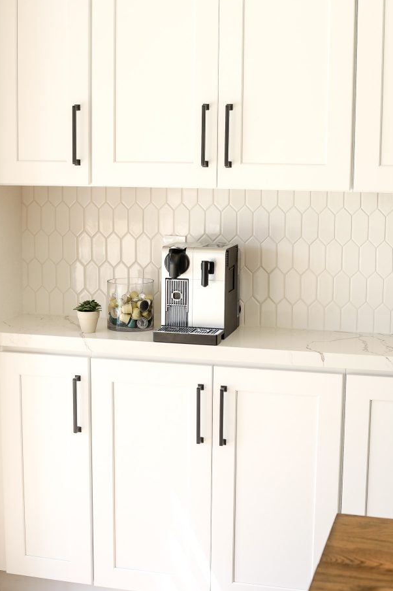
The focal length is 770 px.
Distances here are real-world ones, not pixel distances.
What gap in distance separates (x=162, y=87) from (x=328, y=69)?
1.69 ft

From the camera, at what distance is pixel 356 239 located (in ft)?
8.82

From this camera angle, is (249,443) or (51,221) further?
(51,221)

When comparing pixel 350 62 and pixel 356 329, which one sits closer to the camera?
pixel 350 62

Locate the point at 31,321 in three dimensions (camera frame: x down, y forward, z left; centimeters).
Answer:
(9, 283, 61)

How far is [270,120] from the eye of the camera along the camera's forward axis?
2.37 m

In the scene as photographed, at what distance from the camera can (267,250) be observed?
2.76 metres

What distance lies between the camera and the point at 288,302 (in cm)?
277

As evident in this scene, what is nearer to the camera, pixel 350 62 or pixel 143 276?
pixel 350 62

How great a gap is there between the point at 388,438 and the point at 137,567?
953 millimetres

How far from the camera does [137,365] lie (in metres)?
2.51

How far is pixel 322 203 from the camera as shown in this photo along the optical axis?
8.87ft

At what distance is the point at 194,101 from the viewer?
242 centimetres

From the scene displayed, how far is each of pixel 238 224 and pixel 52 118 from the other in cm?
75

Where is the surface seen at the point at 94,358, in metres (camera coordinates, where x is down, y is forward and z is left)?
(0.21, 2.56, 0.34)

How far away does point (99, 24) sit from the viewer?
247cm

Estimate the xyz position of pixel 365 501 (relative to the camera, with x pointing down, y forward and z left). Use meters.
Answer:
(0.63, 2.39, -0.52)

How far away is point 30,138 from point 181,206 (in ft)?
1.95

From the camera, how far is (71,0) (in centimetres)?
248

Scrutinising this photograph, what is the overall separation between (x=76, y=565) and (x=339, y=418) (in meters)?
1.05

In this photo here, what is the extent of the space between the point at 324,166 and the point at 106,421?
108cm
